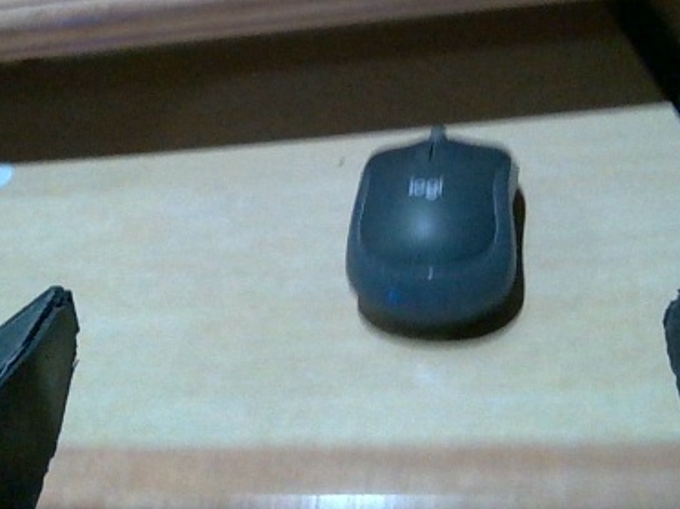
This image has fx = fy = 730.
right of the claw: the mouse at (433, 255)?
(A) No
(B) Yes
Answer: B
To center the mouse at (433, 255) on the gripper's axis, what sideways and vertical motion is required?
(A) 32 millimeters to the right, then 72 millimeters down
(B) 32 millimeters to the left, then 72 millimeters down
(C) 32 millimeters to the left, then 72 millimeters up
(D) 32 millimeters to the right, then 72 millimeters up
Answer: A
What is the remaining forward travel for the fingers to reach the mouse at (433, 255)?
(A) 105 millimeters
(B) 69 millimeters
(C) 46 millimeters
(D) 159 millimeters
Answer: A
